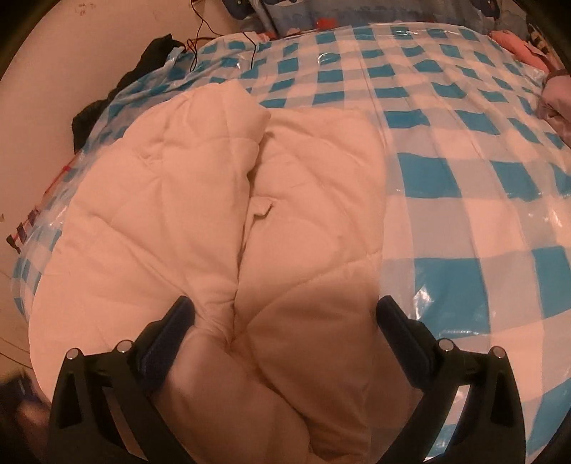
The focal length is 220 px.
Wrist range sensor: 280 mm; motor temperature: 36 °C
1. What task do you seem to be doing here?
handling pink fabric
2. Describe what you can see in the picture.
A crumpled, pale pink piece of fabric lies on a blue-and-white checked cover, with black gripper fingers at the bottom of the view and some cables near the top left.
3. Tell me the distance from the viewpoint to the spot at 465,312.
4.1 inches.
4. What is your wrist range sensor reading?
The wrist range sensor reads 280 mm.
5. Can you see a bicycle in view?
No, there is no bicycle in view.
